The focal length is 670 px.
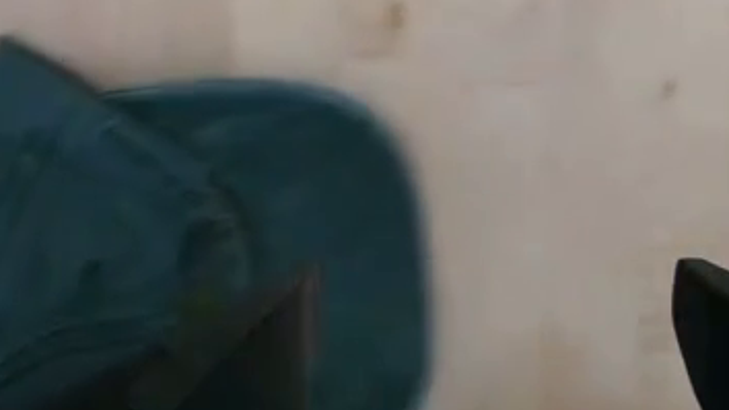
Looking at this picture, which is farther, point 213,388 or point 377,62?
point 377,62

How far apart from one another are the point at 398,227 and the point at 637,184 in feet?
0.374

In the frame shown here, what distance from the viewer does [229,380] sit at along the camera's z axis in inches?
2.89

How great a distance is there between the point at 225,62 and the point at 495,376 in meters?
0.194

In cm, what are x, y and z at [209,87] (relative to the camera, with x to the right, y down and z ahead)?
(-6.7, -5.2, 29.7)

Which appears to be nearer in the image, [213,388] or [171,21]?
[213,388]

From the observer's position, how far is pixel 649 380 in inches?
12.28

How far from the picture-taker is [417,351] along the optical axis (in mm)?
296

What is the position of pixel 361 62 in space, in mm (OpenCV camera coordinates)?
(-1, -65, 303)

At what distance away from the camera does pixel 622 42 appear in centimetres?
29.2

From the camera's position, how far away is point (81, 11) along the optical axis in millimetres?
311

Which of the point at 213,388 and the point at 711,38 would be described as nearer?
the point at 213,388

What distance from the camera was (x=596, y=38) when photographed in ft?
0.961

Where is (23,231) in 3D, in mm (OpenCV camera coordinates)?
(-141, 11, 290)

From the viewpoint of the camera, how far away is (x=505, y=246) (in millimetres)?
309

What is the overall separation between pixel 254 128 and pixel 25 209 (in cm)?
9.9

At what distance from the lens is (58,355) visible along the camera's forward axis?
29.9cm

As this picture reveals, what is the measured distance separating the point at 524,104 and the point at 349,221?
0.316 ft

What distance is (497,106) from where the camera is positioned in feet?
0.987

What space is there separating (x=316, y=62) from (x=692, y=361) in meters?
0.238

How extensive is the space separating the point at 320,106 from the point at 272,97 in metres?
0.021
